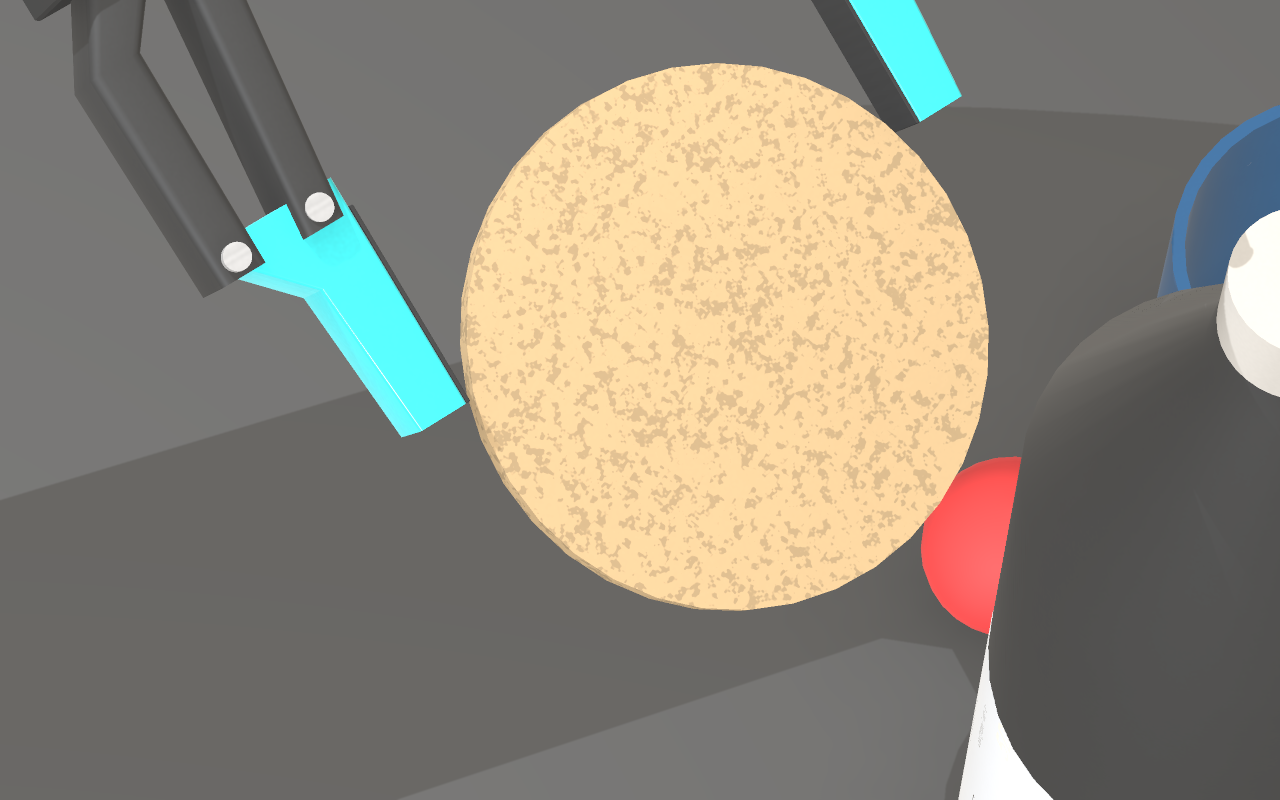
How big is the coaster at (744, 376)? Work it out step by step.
Actual span ≈ 8.6 cm
Edges: (599, 95), (849, 581)
Span in pixels = √((849 − 599)² + (581 − 95)²) = 547 px
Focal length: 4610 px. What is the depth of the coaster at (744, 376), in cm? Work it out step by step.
Depth = focal length × actual span / span in pixels = 4610 × 8.6 / 547 = 72.5 cm
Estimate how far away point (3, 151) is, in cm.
116.2
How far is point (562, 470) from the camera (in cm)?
71.7
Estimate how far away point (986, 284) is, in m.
1.15
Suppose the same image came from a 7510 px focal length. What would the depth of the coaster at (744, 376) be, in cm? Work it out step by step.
Depth = focal length × actual span / span in pixels = 7510 × 8.6 / 547 = 118.1 cm
